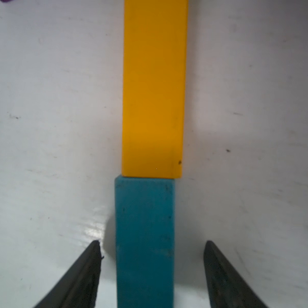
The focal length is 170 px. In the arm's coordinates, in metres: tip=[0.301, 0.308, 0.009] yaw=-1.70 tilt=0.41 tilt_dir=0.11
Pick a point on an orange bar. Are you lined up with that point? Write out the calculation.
Orange bar: at (153, 87)
Going straight down, the gripper lands at: (149, 251)
Gap right in the picture ≈ 0.003 m
Gap up in the picture ≈ 0.079 m
Picture right, in the arm's axes = (cos(yaw), sin(yaw)) = (cos(-1.70), sin(-1.70)) = (-0.129, -0.992)
Picture up, in the arm's axes = (-sin(yaw), cos(yaw)) = (0.992, -0.129)
Move = gap right · picture right + gap up · picture up = 0.003 · (-0.129, -0.992) + 0.079 · (0.992, -0.129) = (0.078, -0.013) m
Goal = tip + move = (0.301, 0.308) + (0.078, -0.013) = (0.379, 0.295) m
Length of the move = √(0.078² + (-0.013)²) = 0.079 m
Lined up (within 0.02 m)? 0.079 ≥ 0.02, so no
